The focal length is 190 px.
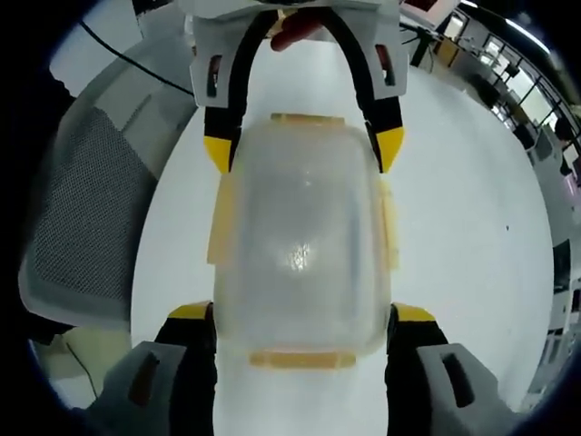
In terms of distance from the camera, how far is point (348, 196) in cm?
12.4

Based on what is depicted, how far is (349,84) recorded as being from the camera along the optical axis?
0.893 ft

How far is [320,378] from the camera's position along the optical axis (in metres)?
0.140

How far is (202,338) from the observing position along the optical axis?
2.63 inches

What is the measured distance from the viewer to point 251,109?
24.1 centimetres

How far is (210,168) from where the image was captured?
20.8 cm

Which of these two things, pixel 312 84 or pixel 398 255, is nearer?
pixel 398 255

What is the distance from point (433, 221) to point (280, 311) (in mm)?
205

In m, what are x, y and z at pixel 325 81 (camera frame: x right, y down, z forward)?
(0.050, -0.247, 0.272)

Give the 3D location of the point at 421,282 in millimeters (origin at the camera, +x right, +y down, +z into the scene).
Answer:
(136, 67, 171)

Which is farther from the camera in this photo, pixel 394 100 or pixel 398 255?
pixel 398 255

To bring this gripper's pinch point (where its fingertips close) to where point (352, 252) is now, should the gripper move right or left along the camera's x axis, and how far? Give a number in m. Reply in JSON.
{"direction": "right", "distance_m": 0.023}

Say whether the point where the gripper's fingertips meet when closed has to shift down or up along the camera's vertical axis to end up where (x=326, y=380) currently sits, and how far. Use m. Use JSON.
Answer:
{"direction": "down", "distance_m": 0.099}

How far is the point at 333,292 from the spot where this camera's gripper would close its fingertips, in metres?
0.026

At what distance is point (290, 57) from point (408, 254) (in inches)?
17.10

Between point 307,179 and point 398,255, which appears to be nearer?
point 307,179

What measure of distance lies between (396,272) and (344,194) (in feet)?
0.365

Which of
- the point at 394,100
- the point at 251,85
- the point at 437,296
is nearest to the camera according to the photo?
the point at 394,100

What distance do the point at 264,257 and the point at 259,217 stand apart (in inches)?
1.02

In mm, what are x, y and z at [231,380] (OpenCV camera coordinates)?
(-66, 159, 135)

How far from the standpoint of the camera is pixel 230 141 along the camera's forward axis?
0.362 feet

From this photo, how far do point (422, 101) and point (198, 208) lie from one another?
0.449 meters

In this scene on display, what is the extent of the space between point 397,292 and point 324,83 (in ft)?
1.091

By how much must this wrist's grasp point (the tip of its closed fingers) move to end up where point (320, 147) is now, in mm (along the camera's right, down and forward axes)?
(6, -109, 5)

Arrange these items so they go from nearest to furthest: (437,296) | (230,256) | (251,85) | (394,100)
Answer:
1. (394,100)
2. (230,256)
3. (437,296)
4. (251,85)

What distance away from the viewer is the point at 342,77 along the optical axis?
11.07 inches

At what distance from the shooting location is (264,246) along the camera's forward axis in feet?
0.385
